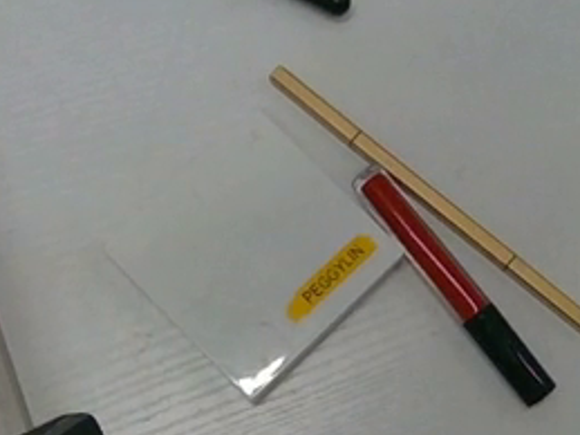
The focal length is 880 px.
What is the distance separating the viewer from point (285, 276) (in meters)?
0.305

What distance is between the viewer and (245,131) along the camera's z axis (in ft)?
1.063

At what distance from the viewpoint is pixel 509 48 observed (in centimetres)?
34.1

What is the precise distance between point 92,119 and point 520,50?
0.163 m

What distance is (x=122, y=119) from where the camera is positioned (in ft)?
1.102

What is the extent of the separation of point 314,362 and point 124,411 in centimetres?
6.8

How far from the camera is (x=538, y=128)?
33.2 centimetres

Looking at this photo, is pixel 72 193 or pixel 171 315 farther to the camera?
pixel 72 193

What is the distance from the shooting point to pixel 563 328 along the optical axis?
1.015ft

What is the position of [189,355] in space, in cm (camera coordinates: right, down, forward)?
(-3.5, 4.9, 31.0)

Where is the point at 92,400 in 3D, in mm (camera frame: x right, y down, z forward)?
(-68, 63, 306)

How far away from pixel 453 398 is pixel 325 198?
84 mm

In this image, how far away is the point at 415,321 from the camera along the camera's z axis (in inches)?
12.25

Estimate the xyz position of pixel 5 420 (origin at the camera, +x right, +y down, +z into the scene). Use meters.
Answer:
(-0.097, 0.070, 0.304)

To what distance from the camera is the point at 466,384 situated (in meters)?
0.304

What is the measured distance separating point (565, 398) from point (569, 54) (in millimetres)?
133

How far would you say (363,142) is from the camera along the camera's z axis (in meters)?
0.326

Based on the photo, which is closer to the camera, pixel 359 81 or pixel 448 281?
pixel 448 281

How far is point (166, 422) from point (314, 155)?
11.0 centimetres

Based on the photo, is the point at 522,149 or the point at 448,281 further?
the point at 522,149
